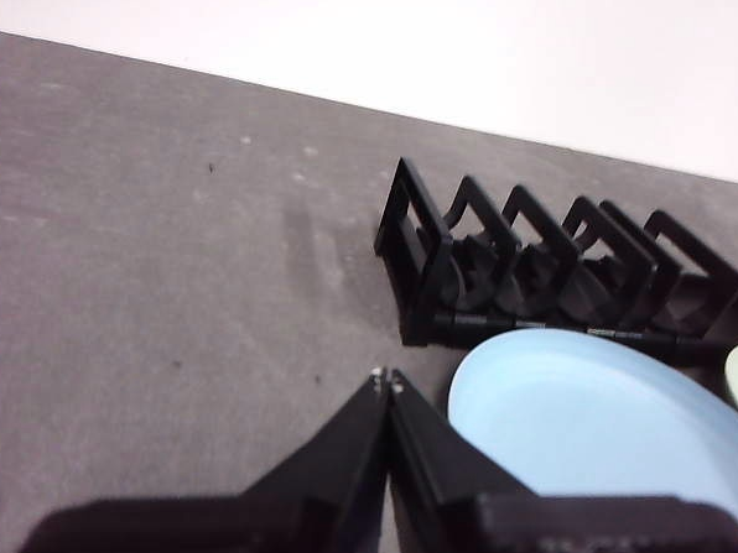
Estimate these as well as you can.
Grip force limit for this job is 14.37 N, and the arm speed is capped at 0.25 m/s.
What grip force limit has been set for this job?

14.37 N

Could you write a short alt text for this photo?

A gripper reaches over a grey surface toward a light blue dish beside a black slotted rack.

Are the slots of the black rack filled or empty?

They look empty

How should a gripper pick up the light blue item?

Pinch it gently by the rim

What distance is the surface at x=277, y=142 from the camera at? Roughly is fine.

59 centimetres

